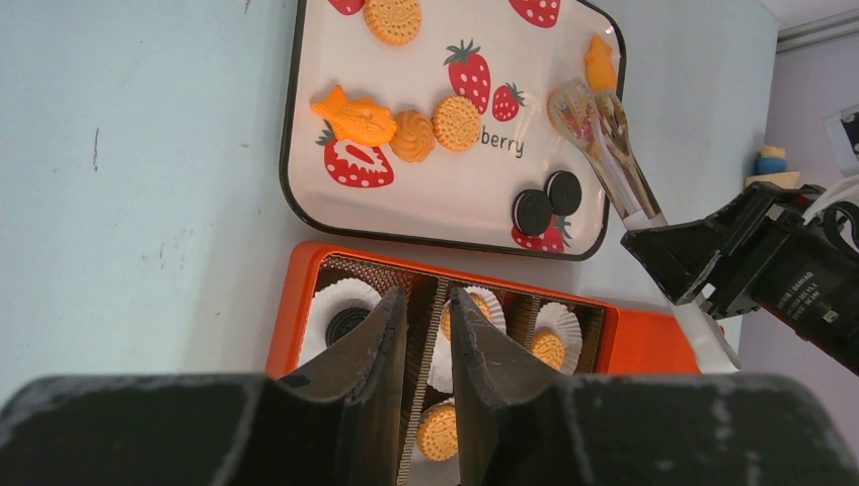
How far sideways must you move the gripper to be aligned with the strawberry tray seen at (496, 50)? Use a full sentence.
The side-to-side move that centers the gripper on the strawberry tray seen at (496, 50) is 63 millimetres to the right.
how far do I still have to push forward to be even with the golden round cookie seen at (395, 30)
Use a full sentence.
For the fingertips to be even with the golden round cookie seen at (395, 30), the arm must advance 263 millimetres.
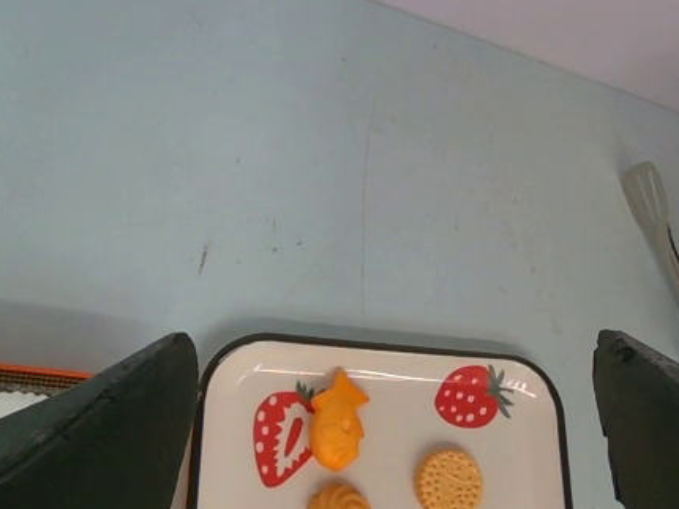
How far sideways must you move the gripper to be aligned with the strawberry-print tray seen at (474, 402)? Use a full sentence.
The side-to-side move that centers the gripper on the strawberry-print tray seen at (474, 402) is 55 millimetres to the right.
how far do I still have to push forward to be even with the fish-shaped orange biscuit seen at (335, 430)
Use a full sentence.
For the fingertips to be even with the fish-shaped orange biscuit seen at (335, 430), the arm must advance 111 millimetres.
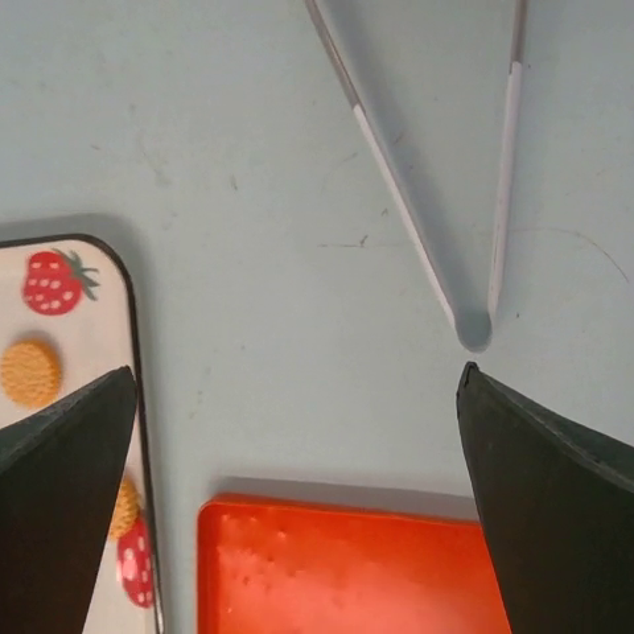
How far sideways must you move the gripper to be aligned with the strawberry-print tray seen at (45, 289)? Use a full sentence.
The side-to-side move that centers the gripper on the strawberry-print tray seen at (45, 289) is 174 millimetres to the left.
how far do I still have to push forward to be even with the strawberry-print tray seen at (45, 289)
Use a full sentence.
For the fingertips to be even with the strawberry-print tray seen at (45, 289), the arm must advance 180 millimetres.
